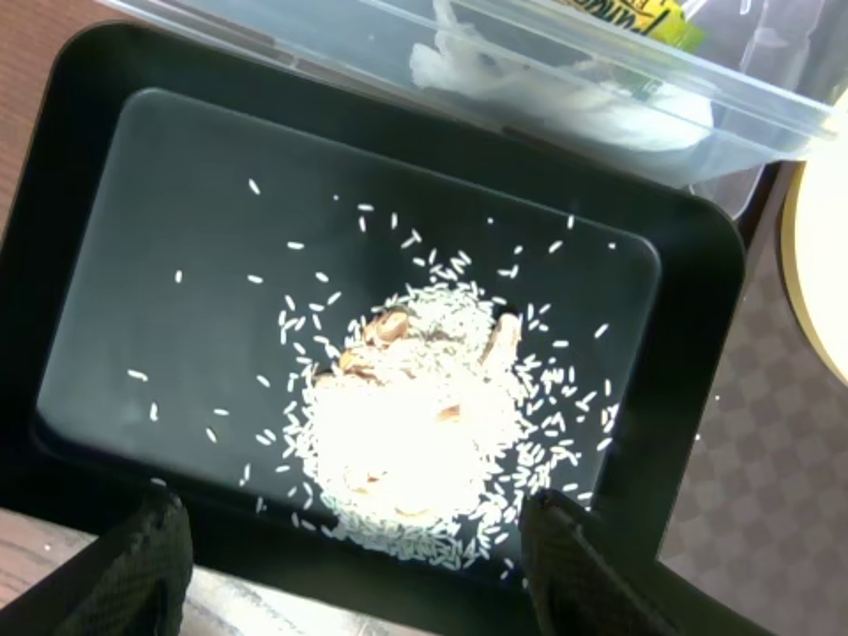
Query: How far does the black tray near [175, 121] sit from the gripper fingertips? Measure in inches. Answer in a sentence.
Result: The Euclidean distance from the gripper fingertips to the black tray is 8.2 inches.
